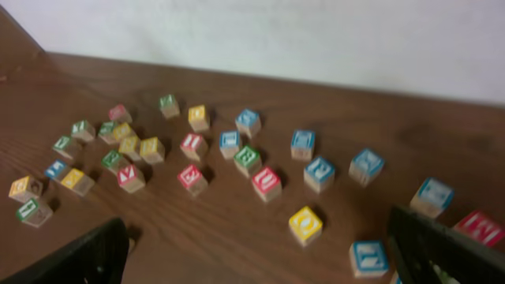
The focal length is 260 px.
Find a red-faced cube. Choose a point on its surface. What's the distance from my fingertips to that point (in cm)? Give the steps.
Where the fingertips would meet: at (249, 234), depth ≈ 9.5 cm
Red-faced cube: at (192, 178), depth ≈ 37.4 cm
Ahead = object depth - fingertip depth = 37.4 - 9.5 = 27.9 cm
Right of the fingertips ≈ -8.4 cm
Down from the fingertips ≈ 2.1 cm
Total distance = sqrt(ahead^2 + right^2 + down^2) = sqrt(27.9^2 + (-8.4)^2 + 2.1^2) = 29.2 cm
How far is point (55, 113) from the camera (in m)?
0.60
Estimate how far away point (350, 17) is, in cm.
37.1
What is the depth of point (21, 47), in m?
0.78
